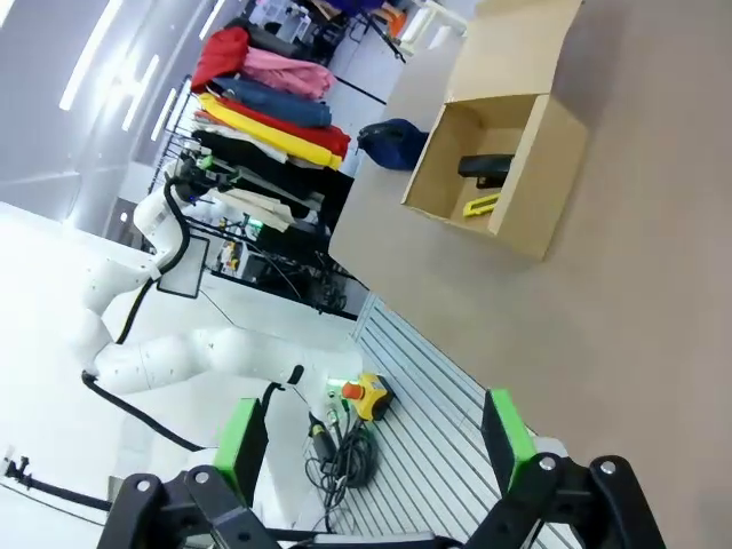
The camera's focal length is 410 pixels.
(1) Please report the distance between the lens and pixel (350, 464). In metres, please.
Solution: Roughly 0.916 metres
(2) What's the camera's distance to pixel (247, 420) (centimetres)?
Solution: Roughly 12.0 centimetres
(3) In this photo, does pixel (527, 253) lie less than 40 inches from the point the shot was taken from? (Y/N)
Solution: Y
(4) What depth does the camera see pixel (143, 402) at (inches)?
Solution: Roughly 75.6 inches
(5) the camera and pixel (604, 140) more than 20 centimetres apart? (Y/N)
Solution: Y
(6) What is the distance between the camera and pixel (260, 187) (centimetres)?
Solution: Roughly 203.2 centimetres
